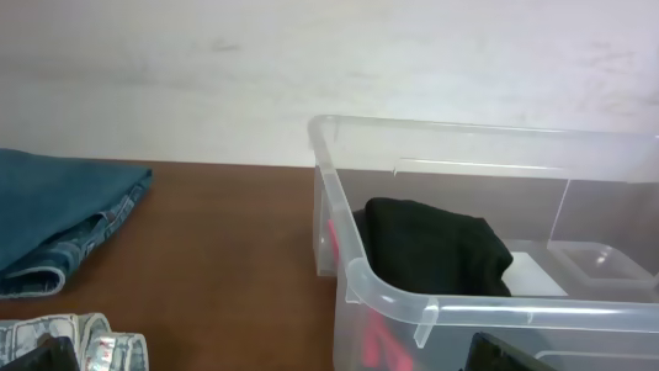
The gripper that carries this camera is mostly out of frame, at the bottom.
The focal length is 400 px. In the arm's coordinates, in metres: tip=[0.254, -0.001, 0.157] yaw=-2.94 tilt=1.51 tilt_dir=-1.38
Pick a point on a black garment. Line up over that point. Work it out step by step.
Black garment: pixel (436, 244)
Spot straight below the gripper: below the picture
Error right in the picture ≈ 0.151 m
Error up in the picture ≈ 0.227 m
Picture right, in the arm's axes = (cos(yaw), sin(yaw)) = (cos(-2.94), sin(-2.94)) = (-0.980, -0.200)
Picture up, in the arm's axes = (-sin(yaw), cos(yaw)) = (0.200, -0.980)
Move = error right · picture right + error up · picture up = 0.151 · (-0.980, -0.200) + 0.227 · (0.200, -0.980) = (-0.103, -0.253) m
Goal = tip + move = (0.254, -0.001) + (-0.103, -0.253) = (0.151, -0.254) m
Distance to move = √((-0.103)² + (-0.253)²) = 0.273 m
Already lined up (within 0.02 m)? 0.273 ≥ 0.02, so no
